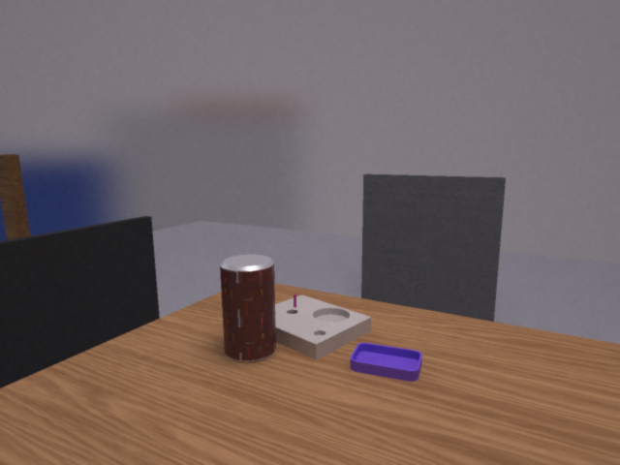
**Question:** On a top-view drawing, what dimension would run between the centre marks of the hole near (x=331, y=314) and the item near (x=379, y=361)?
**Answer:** 0.123 meters

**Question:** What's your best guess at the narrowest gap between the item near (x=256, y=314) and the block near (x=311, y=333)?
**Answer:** 0.008 meters

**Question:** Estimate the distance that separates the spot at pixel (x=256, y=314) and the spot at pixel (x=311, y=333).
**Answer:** 0.086 meters

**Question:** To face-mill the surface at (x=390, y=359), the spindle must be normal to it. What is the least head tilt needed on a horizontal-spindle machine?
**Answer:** 88 deg

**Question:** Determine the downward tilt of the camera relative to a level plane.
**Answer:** 11 deg

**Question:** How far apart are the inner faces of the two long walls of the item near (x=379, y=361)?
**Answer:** 0.048 meters

